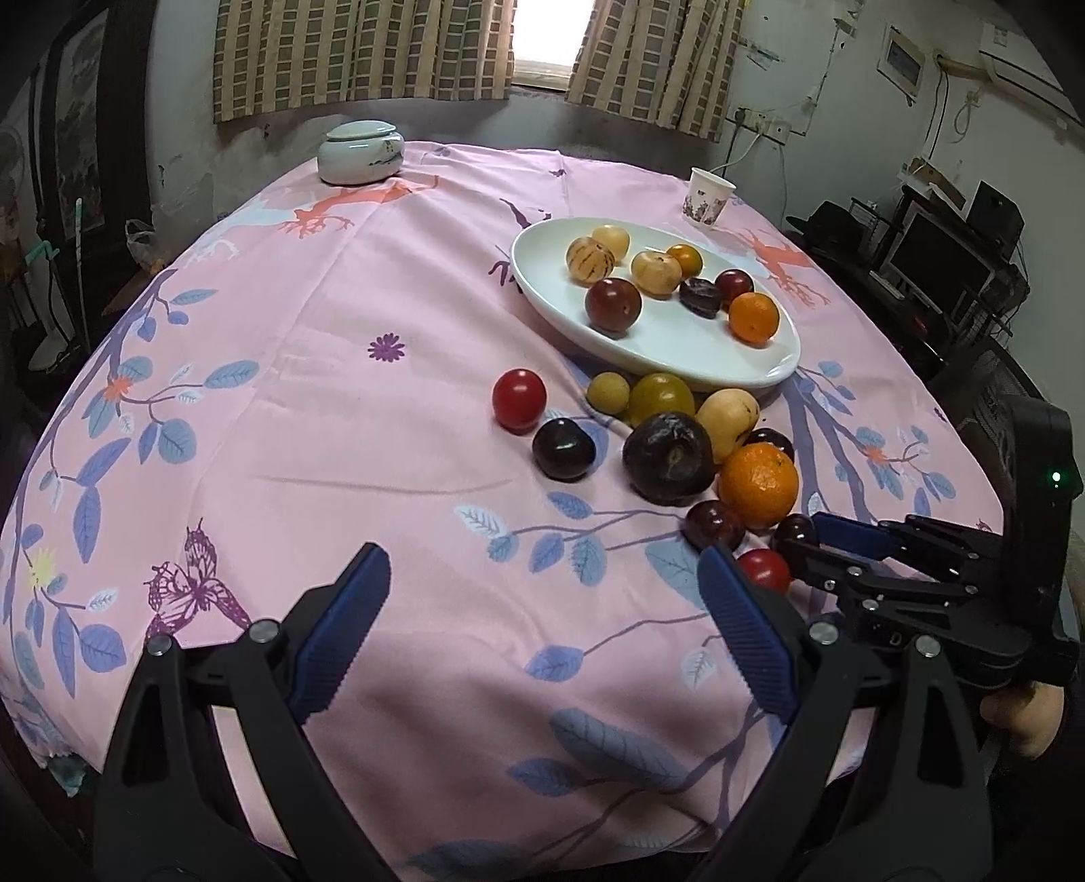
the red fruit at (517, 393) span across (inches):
1.3
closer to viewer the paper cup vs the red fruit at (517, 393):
red fruit
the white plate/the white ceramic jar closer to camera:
white plate
